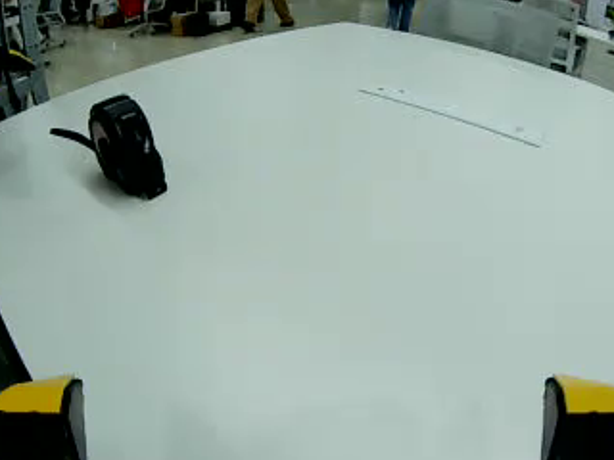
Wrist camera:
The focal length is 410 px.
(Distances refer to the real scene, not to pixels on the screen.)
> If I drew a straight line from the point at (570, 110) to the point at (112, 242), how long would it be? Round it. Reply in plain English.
The point at (570, 110) and the point at (112, 242) sit about 76 cm from each other.
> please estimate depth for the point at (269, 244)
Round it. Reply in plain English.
The depth of the point at (269, 244) is 32 cm.
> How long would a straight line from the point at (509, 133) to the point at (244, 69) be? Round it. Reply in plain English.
distance from the point at (509, 133) to the point at (244, 69) is roughly 48 cm
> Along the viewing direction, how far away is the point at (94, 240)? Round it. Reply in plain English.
The camera is separated from the point at (94, 240) by 32 cm.
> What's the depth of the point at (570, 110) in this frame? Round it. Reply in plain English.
The point at (570, 110) appears at a camera distance of 62 cm.
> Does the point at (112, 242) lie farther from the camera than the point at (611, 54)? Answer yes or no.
no
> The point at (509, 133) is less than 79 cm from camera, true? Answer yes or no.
yes
